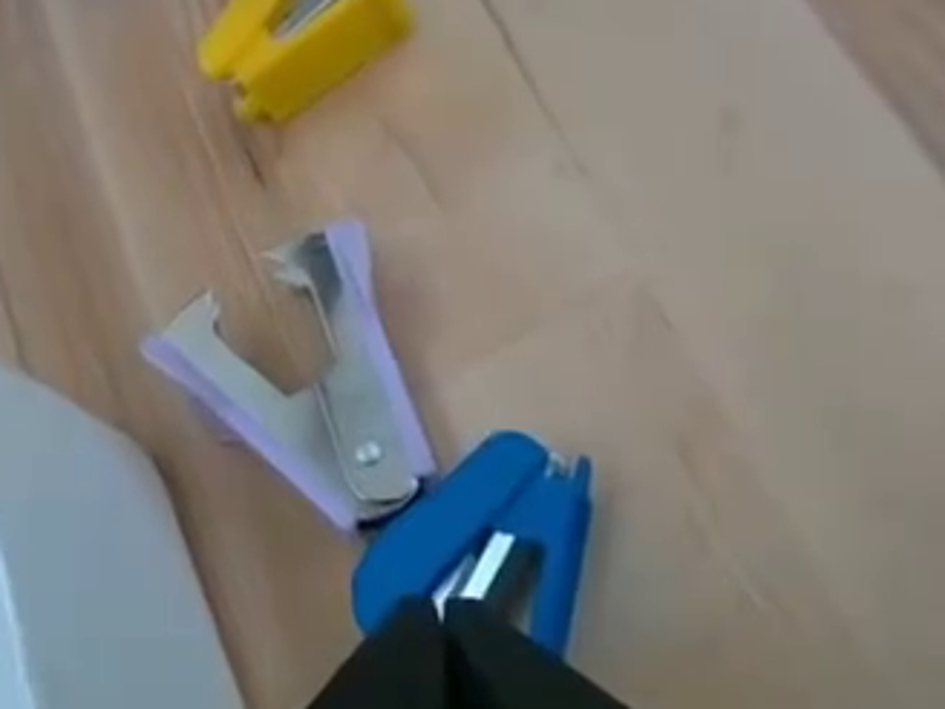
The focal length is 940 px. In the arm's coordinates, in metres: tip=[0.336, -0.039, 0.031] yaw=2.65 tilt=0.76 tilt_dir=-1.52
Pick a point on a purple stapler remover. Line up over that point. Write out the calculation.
Purple stapler remover: at (335, 433)
Spot straight below the gripper: (540, 661)
Error right in the image ≈ -0.029 m
Error up in the image ≈ 0.037 m
Image right, in the arm's axes = (cos(yaw), sin(yaw)) = (cos(2.65), sin(2.65)) = (-0.882, 0.472)
Image up, in the arm's axes = (-sin(yaw), cos(yaw)) = (-0.472, -0.882)
Move = error right × image right + error up × image up = -0.029 × (-0.882, 0.472) + 0.037 × (-0.472, -0.882) = (0.008, -0.046) m
New position = tip + move = (0.336, -0.039) + (0.008, -0.046) = (0.344, -0.085) m
Length of the move = √(0.008² + (-0.046)²) = 0.047 m
Already lined up (within 0.02 m)? 0.047 ≥ 0.02, so no
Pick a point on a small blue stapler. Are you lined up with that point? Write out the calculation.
Small blue stapler: at (488, 537)
Spot straight below the gripper: (540, 661)
Error right in the image ≈ -0.005 m
Error up in the image ≈ 0.018 m
Image right, in the arm's axes = (cos(yaw), sin(yaw)) = (cos(2.65), sin(2.65)) = (-0.882, 0.472)
Image up, in the arm's axes = (-sin(yaw), cos(yaw)) = (-0.472, -0.882)
Move = error right × image right + error up × image up = -0.005 × (-0.882, 0.472) + 0.018 × (-0.472, -0.882) = (-0.004, -0.018) m
New position = tip + move = (0.336, -0.039) + (-0.004, -0.018) = (0.332, -0.057) m
Length of the move = √((-0.004)² + (-0.018)²) = 0.018 m
Lined up (within 0.02 m)? 0.018 < 0.02, so yes
